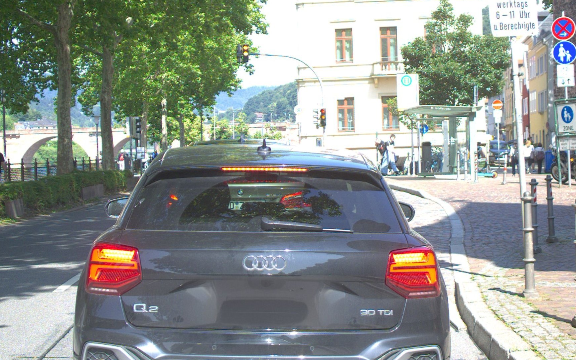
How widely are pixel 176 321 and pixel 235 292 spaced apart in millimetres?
300

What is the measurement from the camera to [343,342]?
4925mm

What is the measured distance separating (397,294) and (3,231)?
19119 mm

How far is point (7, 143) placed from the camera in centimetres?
3408

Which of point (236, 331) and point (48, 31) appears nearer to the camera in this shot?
point (236, 331)

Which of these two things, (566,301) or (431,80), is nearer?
(566,301)

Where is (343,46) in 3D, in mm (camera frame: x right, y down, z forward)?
(3376, -8008, 68903)

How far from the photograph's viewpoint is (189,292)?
5016mm

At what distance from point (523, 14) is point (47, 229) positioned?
14.1 meters

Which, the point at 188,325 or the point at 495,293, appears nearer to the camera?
the point at 188,325

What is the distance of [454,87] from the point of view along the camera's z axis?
4324cm

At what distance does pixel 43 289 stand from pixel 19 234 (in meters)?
10.2

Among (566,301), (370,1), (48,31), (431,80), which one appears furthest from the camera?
(370,1)

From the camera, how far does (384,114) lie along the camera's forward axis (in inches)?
2705

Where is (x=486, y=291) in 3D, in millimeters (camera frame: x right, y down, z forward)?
(1806, 1007, 10396)

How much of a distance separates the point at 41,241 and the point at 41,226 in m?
4.47

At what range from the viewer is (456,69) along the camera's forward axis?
4250cm

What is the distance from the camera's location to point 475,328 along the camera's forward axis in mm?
9363

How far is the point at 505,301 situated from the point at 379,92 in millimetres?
59411

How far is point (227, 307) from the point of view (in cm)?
497

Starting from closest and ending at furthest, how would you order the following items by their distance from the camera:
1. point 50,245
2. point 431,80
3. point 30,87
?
point 50,245 < point 431,80 < point 30,87

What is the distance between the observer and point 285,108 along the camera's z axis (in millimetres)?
69068

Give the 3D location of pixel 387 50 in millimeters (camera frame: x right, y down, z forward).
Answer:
(5968, -7759, 68576)
